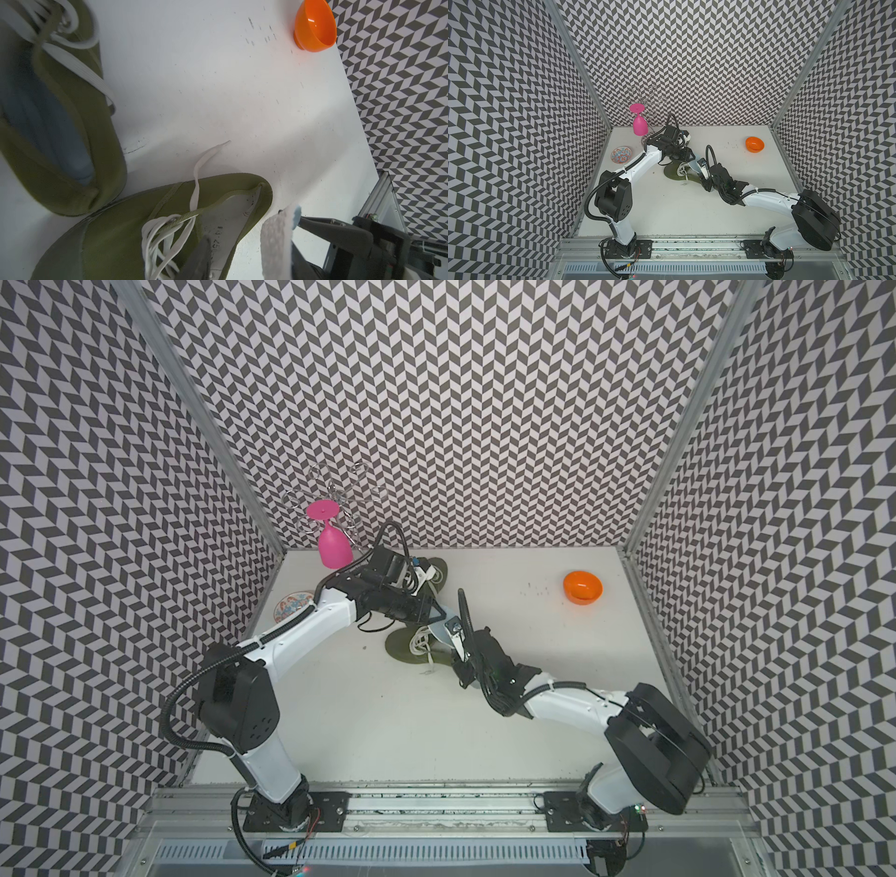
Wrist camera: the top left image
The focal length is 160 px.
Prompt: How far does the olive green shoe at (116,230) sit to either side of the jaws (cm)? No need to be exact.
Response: That's 12cm to the left.

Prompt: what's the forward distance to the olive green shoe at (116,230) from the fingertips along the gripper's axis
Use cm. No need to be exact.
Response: 5cm along the approach axis.

